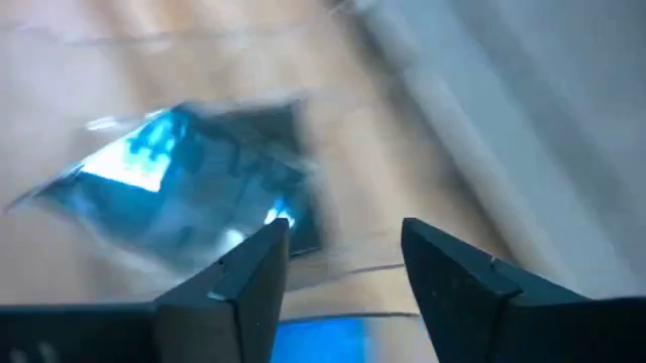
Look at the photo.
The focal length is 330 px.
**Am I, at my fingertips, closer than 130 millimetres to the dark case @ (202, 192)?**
No.

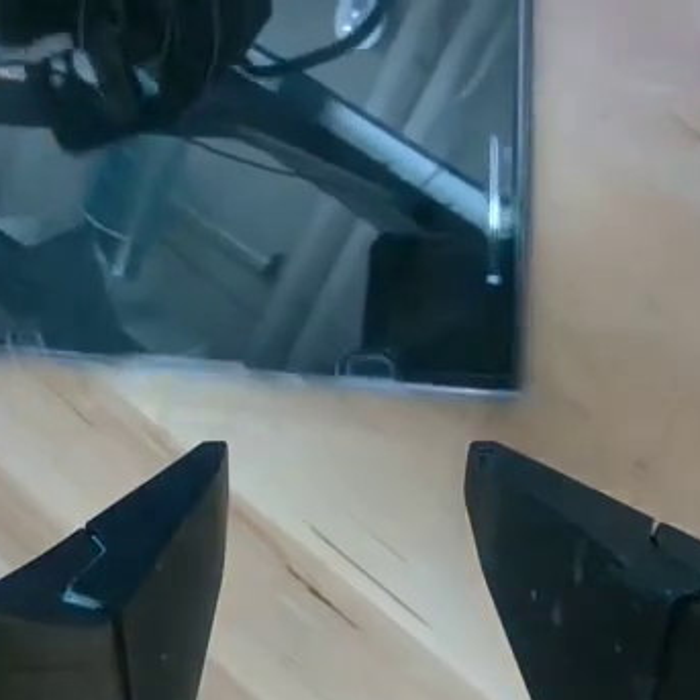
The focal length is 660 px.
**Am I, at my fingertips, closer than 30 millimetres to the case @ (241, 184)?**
No.

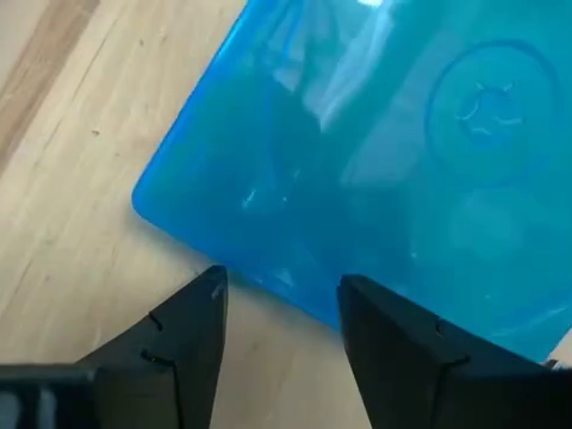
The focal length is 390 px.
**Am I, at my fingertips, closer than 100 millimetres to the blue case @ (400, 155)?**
Yes.

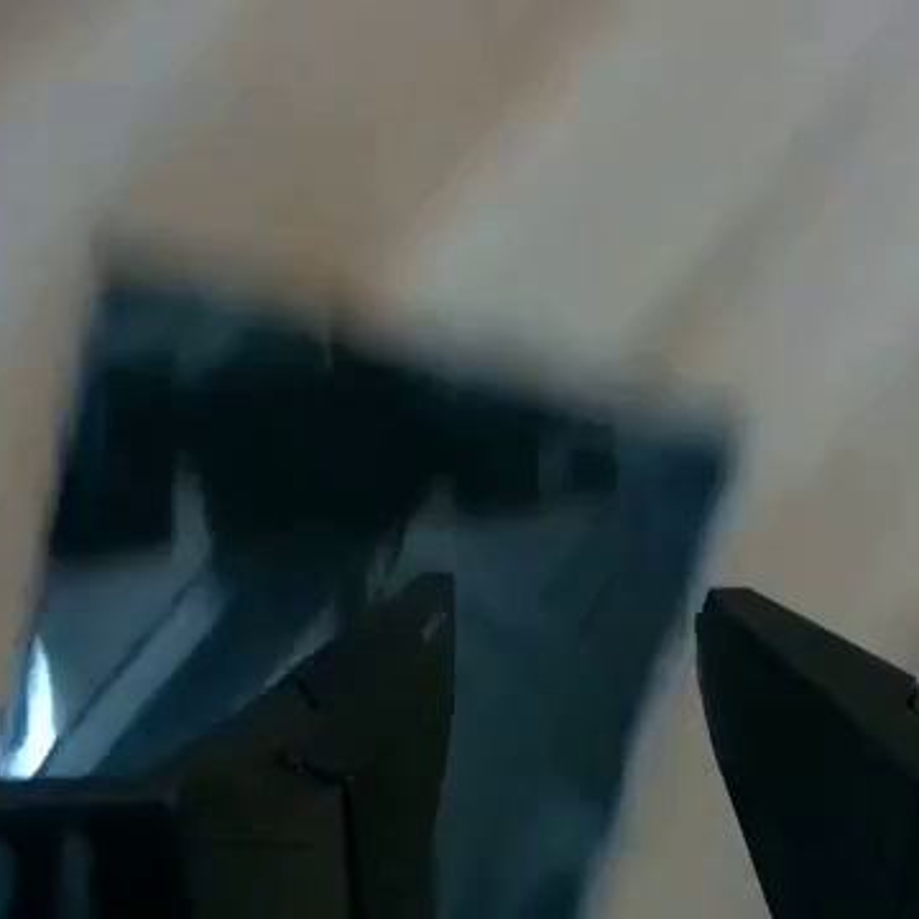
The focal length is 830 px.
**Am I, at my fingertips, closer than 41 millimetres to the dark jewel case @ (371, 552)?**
No.

